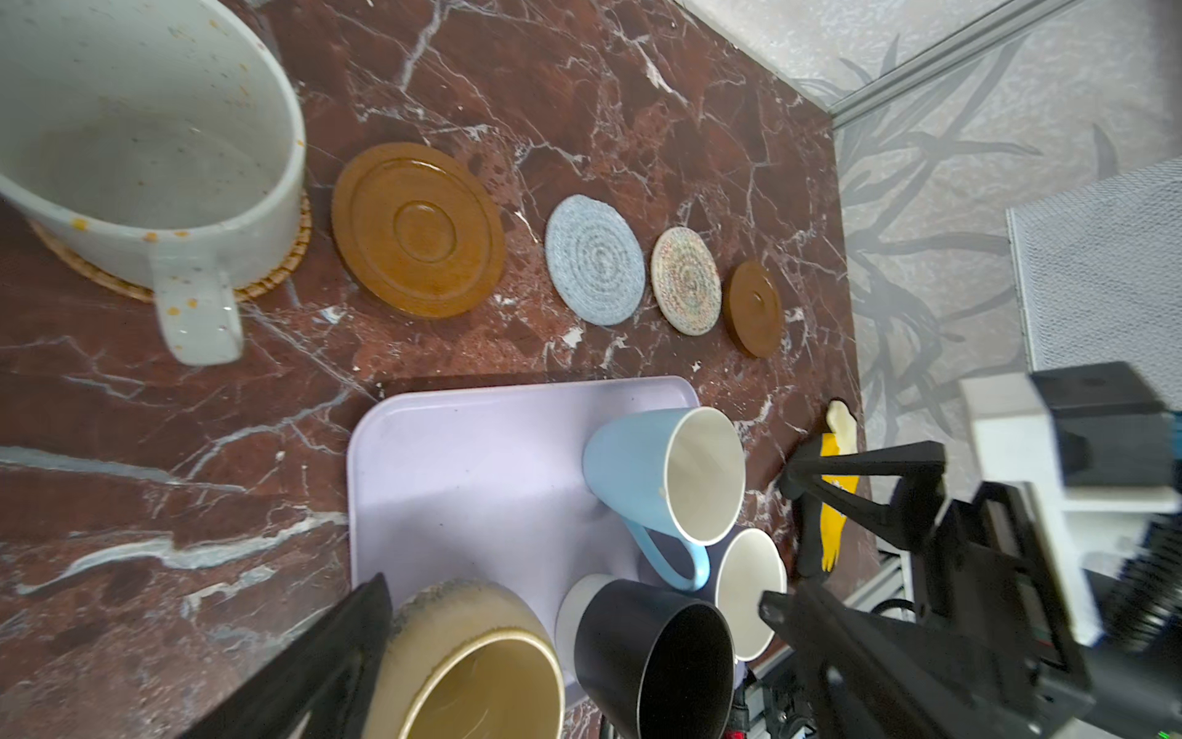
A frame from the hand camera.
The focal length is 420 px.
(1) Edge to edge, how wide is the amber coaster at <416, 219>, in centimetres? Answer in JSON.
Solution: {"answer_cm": 10.7}
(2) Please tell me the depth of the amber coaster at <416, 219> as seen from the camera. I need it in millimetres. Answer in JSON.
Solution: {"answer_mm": 277}
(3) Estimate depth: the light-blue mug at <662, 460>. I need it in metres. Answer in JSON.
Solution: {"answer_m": 0.253}
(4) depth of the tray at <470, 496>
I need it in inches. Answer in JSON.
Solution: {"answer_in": 11.2}
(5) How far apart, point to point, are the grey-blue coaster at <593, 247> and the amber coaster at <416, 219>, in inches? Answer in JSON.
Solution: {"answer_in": 5.8}
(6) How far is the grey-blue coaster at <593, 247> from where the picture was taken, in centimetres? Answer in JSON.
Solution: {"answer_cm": 36.4}
